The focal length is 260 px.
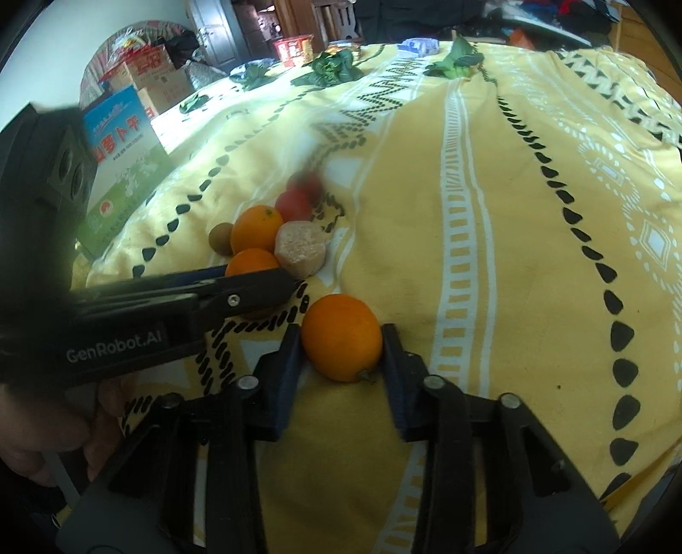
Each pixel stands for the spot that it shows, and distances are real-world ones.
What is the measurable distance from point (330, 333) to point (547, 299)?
0.314ft

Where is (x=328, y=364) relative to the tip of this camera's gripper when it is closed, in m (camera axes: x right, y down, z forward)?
(-0.004, 0.000, -0.032)

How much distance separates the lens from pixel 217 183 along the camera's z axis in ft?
0.74

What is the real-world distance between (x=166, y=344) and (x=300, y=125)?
9.68 inches

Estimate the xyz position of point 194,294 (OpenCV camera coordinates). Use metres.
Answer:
(-0.051, 0.008, 0.085)

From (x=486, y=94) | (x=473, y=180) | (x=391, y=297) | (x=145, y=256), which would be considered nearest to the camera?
(x=391, y=297)

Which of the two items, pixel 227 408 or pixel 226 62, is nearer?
pixel 227 408

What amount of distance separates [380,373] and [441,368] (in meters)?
0.03

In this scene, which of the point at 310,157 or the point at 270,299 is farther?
the point at 310,157

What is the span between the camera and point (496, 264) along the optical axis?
0.11 m

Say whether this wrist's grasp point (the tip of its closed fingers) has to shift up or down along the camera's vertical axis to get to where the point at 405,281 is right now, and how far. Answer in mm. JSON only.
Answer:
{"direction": "up", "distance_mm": 32}

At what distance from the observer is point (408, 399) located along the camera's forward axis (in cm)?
7.2

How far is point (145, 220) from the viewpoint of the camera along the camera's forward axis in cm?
21.6

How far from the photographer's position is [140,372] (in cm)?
11.7

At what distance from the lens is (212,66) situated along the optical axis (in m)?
1.37

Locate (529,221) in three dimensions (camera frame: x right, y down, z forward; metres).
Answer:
(0.109, -0.028, 0.117)

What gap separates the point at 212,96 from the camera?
632mm

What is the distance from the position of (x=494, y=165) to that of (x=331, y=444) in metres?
0.21

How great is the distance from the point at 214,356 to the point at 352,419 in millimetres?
76

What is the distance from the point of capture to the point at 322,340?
9.9 centimetres

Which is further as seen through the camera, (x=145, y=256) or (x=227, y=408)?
(x=145, y=256)

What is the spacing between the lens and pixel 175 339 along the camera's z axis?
64 millimetres

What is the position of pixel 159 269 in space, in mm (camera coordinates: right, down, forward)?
(-140, -2, 174)

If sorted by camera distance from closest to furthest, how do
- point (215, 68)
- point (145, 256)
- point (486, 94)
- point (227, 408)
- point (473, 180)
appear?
point (227, 408), point (473, 180), point (145, 256), point (486, 94), point (215, 68)

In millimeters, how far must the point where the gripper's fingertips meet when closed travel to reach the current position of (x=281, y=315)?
33

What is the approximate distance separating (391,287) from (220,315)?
0.253ft

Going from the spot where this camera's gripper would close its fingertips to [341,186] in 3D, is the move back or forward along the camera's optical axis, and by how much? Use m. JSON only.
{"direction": "forward", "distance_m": 0.041}
